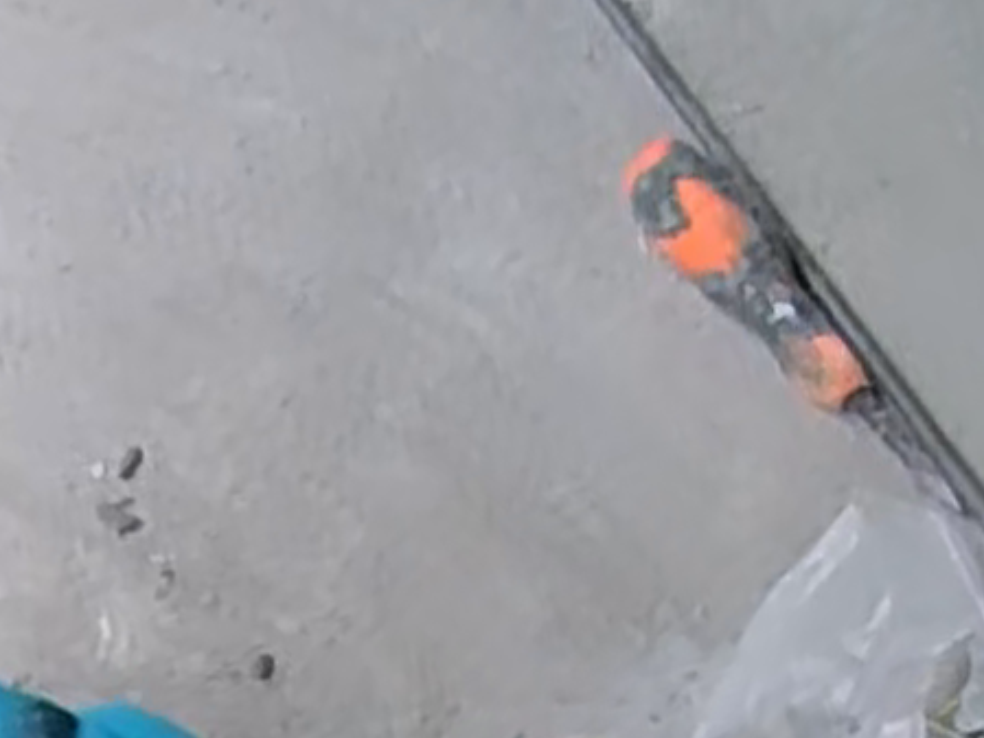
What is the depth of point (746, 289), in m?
0.593
